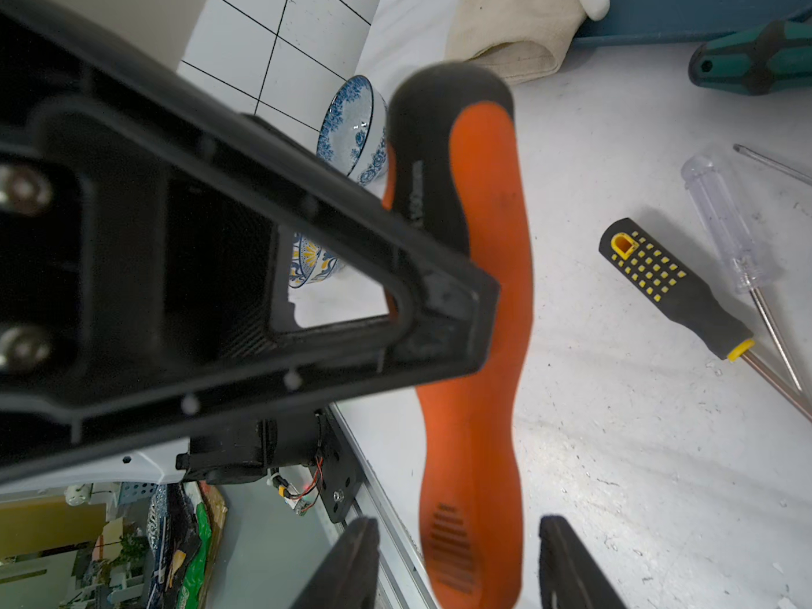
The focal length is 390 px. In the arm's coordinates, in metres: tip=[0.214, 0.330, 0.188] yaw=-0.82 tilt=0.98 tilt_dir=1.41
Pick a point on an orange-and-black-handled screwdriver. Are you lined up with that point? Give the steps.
Orange-and-black-handled screwdriver: at (455, 183)
Spot straight below the gripper: (458, 537)
Offset right in the image ≈ 0.028 m
Offset up in the image ≈ 0.064 m
Image right, in the arm's axes = (cos(yaw), sin(yaw)) = (cos(-0.82), sin(-0.82)) = (0.682, -0.731)
Image up, in the arm's axes = (-sin(yaw), cos(yaw)) = (0.731, 0.682)
Move = offset right * image right + offset up * image up = 0.028 * (0.682, -0.731) + 0.064 * (0.731, 0.682) = (0.066, 0.023) m
Target = tip + move = (0.214, 0.330) + (0.066, 0.023) = (0.280, 0.353) m
Distance to move = sqrt(0.066^2 + 0.023^2) = 0.070 m
Lined up (within 0.02 m)? 0.070 >= 0.02, so no
